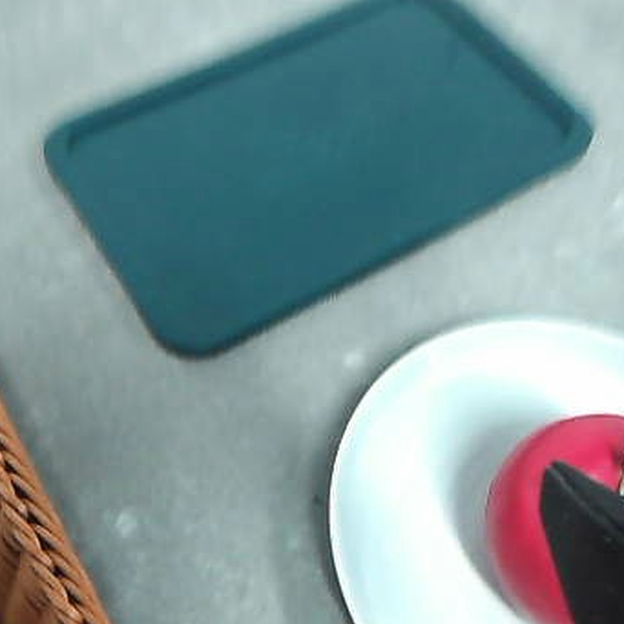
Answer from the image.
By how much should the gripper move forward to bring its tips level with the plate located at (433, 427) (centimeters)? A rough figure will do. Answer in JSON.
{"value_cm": 21}

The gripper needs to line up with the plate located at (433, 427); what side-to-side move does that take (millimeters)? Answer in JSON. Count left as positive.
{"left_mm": -84}

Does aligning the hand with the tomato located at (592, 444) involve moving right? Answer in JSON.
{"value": true}

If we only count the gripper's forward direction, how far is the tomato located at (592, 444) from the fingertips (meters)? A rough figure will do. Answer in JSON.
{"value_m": 0.16}

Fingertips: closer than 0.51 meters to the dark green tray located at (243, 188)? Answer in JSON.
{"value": true}

